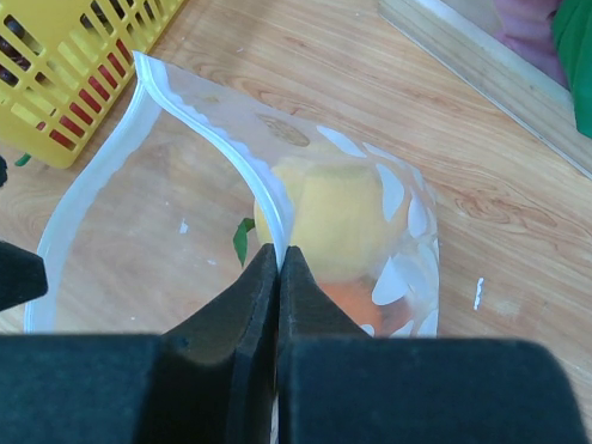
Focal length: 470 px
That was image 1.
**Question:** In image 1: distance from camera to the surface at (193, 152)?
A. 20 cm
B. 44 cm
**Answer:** B

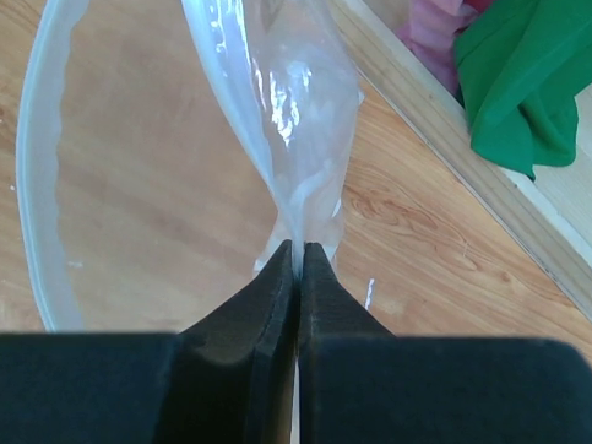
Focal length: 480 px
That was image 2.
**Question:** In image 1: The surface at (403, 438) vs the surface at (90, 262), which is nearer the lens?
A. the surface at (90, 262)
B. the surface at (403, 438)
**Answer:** B

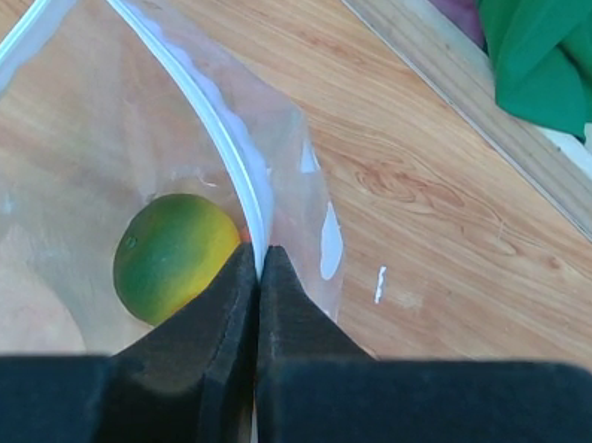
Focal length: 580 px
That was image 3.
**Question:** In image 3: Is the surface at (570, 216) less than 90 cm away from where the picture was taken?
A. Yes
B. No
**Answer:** A

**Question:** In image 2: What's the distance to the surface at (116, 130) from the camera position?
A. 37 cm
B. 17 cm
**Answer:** A

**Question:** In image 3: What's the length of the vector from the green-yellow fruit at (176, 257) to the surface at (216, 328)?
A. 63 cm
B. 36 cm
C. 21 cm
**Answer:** C

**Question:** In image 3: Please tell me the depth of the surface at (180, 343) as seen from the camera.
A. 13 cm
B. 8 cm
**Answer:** B

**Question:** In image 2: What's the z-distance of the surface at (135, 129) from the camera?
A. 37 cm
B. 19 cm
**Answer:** A

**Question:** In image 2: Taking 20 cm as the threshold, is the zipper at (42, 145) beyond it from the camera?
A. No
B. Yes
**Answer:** B

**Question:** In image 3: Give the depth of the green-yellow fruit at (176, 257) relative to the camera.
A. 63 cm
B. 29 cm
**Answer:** B

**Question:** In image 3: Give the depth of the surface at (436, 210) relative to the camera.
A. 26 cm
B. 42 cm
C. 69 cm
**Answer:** B

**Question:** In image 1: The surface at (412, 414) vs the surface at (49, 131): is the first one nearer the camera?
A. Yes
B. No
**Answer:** A

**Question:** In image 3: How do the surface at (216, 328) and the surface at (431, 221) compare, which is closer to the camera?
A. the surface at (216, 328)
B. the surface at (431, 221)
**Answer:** A

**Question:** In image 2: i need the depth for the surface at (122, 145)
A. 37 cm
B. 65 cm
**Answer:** A

